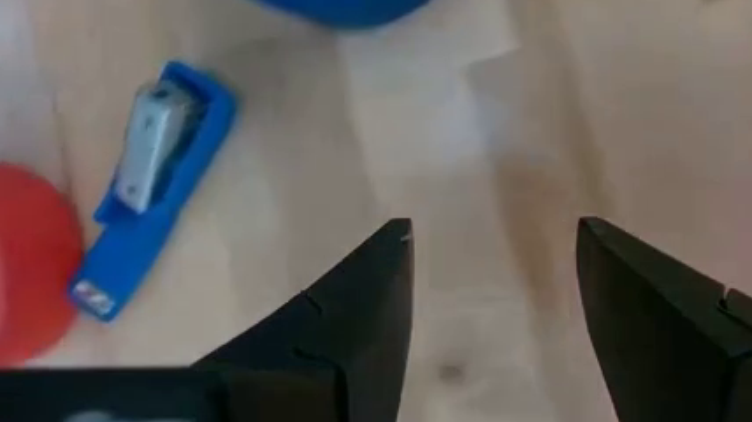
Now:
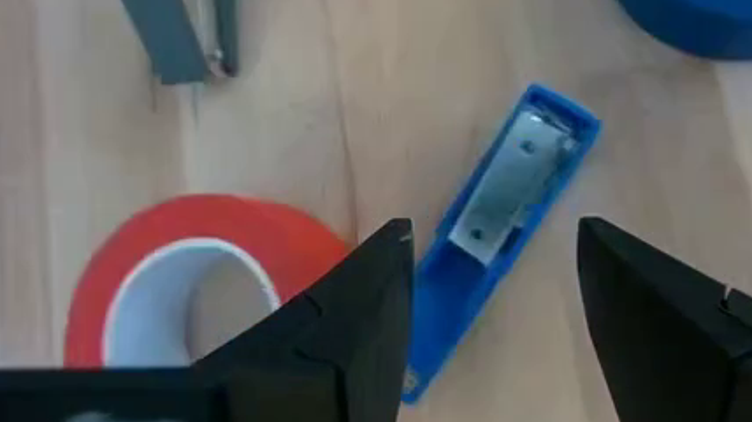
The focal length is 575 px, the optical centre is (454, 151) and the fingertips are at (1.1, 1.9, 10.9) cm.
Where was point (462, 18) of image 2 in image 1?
out of view
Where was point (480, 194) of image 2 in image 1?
[127, 158]
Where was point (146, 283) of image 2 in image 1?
out of view
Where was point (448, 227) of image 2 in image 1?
[113, 185]
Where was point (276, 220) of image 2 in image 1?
out of view
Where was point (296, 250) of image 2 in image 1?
[11, 204]
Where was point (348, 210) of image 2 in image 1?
[62, 163]
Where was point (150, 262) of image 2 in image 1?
out of view
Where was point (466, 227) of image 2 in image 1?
[123, 184]
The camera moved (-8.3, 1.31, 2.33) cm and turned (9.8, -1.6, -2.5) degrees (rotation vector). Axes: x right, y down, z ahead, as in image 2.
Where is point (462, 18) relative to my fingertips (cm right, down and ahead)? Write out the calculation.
Match in image 1: out of view, so can't triangulate
Estimated depth ≈ 14.1 cm
Right of the camera = (x - centre x) * depth / focal length = (462 - 454) * 14.1 / 575 = 0.2 cm
Down from the camera = (y - centre y) * depth / focal length = (18 - 151) * 14.1 / 575 = -3.3 cm
From the fingertips = (right, down, depth) - fingertips = (0.2, -3.3, 14.1) - (1.1, 1.9, 10.9) = (-0.9, -5.2, 3.2) cm
Would closing now pinch that exact spot? no
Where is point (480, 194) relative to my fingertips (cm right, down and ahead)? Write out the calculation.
Match in image 1: (127, 158)
Lens distortion: small
With the camera's turn undone = (127, 158) rotated by (-9.8, 1.6, 2.5) degrees = (141, 243)
Disparity in x = 141 - 480 = -339 px
Pixels from centre = 141 - 454 = -313 px
Depth = (focal length * move right - pixels from centre * move ahead) / disparity = (575 * (-8.3) - (-313) * 2.33) / (-339) = (-4772.5 - (-729.29)) / (-339) = -4043.21 / (-339) = 11.9 cm
Right of the camera = (x - centre x) * depth / focal length = (480 - 454) * 11.9 / 575 = 0.5 cm
Down from the camera = (y - centre y) * depth / focal length = (194 - 151) * 11.9 / 575 = 0.9 cm
From the fingertips = (right, down, depth) - fingertips = (0.5, 0.9, 11.9) - (1.1, 1.9, 10.9) = (-0.6, -1.0, 1.0) cm
Would closing now pinch that exact spot? maybe
